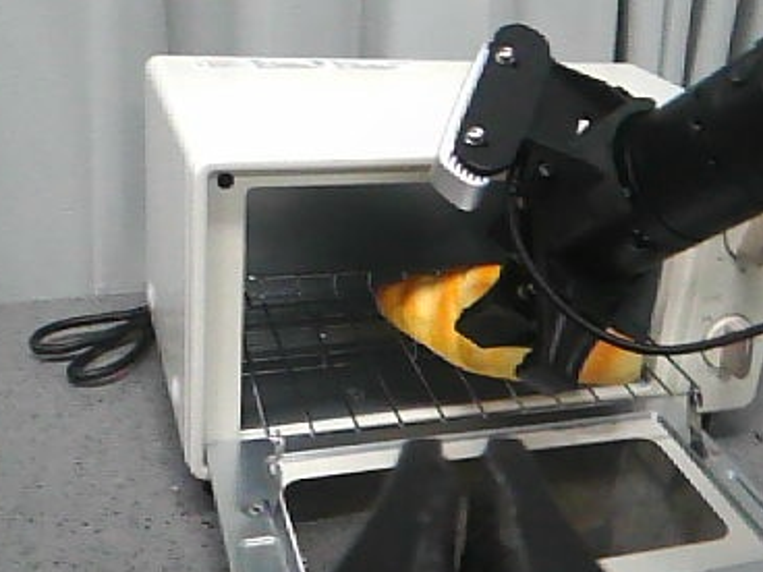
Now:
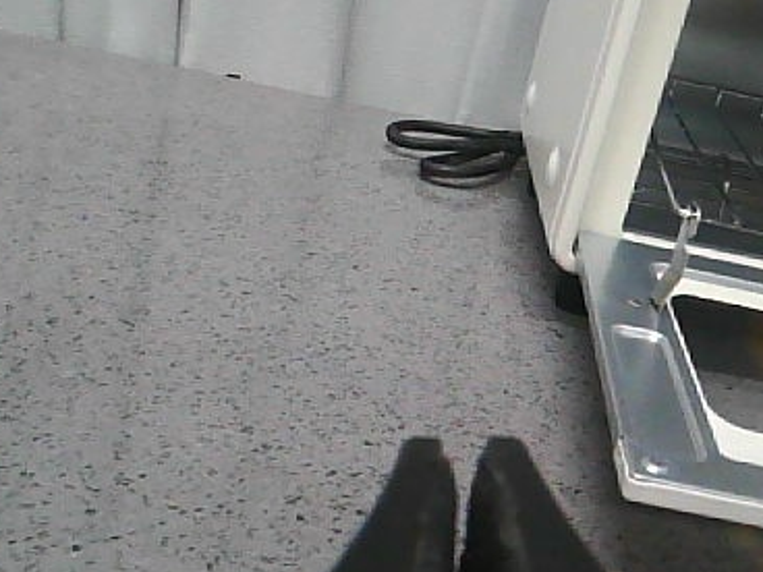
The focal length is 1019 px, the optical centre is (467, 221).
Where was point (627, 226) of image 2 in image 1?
[243, 424]
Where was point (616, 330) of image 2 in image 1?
[243, 545]
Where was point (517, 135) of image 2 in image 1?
[147, 314]
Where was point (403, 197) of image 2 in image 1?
[59, 414]
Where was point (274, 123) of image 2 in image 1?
out of view
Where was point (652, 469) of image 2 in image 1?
out of view
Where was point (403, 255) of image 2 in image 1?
[69, 487]
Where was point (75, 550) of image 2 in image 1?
out of view
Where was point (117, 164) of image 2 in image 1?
out of view
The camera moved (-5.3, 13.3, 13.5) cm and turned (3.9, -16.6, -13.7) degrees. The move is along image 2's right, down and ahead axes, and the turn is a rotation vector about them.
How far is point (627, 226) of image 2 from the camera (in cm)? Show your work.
Match in image 1: (243, 424)
Lens distortion: small
Corrected for the turn = (243, 424) rotated by (-3.9, 16.6, 13.7) degrees = (489, 467)
Disparity in y = 467 - 226 = 241 px
Pixels from centre = 467 - 221 = 246 px
Depth = (focal length * move down - pixels from centre * move ahead) / disparity = (1019 * 13.3 - 246 * 13.5) / 241 = (13552.7 - 3321) / 241 = 10231.7 / 241 = 42.5 cm
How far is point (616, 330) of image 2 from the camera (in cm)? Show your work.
Match in image 1: (243, 545)
Lens distortion: small
Corrected for the turn = (243, 545) rotated by (-3.9, 16.6, 13.7) degrees = (460, 584)
Disparity in y = 584 - 330 = 254 px
Pixels from centre = 584 - 221 = 363 px
Depth = (focal length * move down - pixels from centre * move ahead) / disparity = (1019 * 13.3 - 363 * 13.5) / 254 = (13552.7 - 4900.5) / 254 = 8652.2 / 254 = 34.1 cm
